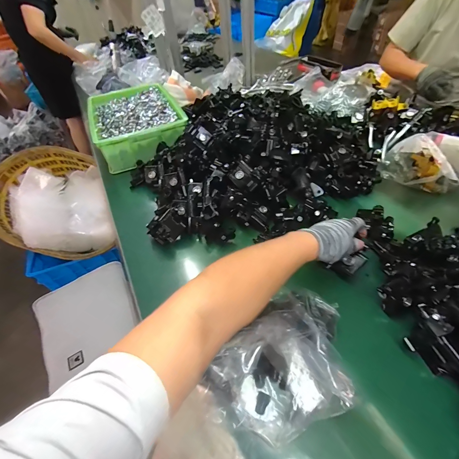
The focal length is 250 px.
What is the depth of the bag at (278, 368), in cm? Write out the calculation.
Endpoints: (226, 417), (338, 312)
Real size ≈ 21.4 cm
Apparent size = √((338 − 226)² + (417 − 312)²) = 154 px
Depth = focal length × real size ÷ apparent size = 250 × 21.4 ÷ 154 = 34.7 cm
